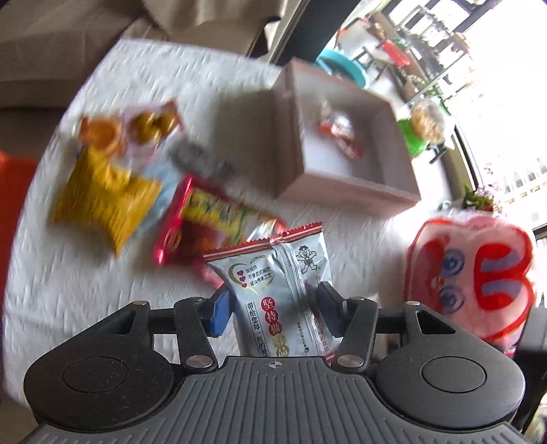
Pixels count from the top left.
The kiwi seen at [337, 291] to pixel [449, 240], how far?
I don't see the kiwi anywhere in the frame.
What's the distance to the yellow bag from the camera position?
about 188 millimeters
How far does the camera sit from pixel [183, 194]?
about 247 millimeters
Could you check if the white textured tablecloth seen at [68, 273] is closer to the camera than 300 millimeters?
yep
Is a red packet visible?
yep
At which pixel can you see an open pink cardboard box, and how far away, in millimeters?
[291, 143], 281 millimeters
